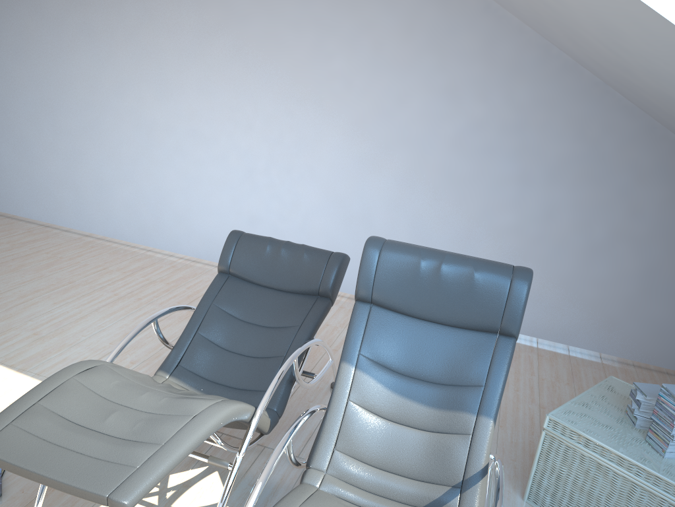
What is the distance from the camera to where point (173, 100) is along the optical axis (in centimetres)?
533

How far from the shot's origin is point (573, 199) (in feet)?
14.8

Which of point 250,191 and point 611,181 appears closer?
point 611,181

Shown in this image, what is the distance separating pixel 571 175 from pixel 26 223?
5340mm

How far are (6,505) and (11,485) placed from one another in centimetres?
13

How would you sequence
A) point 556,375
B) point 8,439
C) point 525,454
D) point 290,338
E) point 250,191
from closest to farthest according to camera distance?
point 8,439, point 290,338, point 525,454, point 556,375, point 250,191

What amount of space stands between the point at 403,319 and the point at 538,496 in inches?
47.8

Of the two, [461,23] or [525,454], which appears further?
[461,23]

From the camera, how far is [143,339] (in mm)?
4072

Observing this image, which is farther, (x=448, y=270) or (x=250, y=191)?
(x=250, y=191)

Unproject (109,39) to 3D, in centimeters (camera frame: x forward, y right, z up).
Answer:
(537, -210, 196)

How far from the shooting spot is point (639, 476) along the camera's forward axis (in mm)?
2529

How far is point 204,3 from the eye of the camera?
16.4 ft

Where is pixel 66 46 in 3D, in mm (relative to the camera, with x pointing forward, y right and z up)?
(5523, -2556, 1952)

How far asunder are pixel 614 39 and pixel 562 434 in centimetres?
179

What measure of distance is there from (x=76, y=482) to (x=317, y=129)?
3.72 metres

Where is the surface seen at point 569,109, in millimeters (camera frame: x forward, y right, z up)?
(4360, 1728, 1074)

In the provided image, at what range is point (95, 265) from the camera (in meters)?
5.28

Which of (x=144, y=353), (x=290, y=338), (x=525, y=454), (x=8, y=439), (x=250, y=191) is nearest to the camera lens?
(x=8, y=439)

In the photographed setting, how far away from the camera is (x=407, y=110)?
4.72m

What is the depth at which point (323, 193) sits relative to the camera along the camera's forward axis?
5117 millimetres

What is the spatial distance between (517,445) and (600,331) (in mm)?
1726

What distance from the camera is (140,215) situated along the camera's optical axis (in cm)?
575
